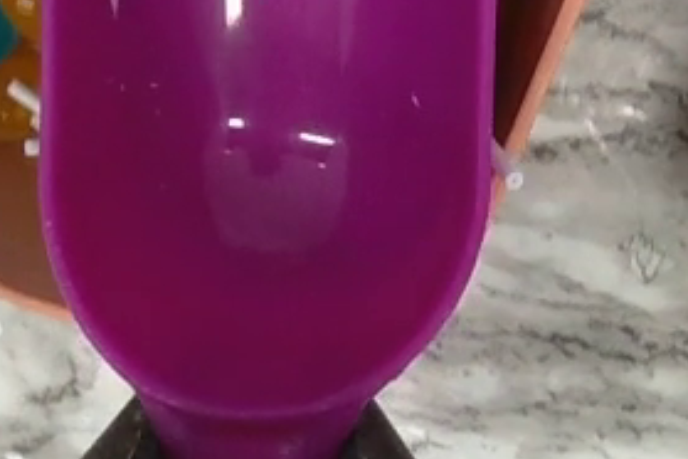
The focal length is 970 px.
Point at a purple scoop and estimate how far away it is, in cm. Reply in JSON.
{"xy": [267, 90], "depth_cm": 13.5}
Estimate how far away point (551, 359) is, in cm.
21.0
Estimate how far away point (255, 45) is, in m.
0.133
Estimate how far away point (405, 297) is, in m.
0.123
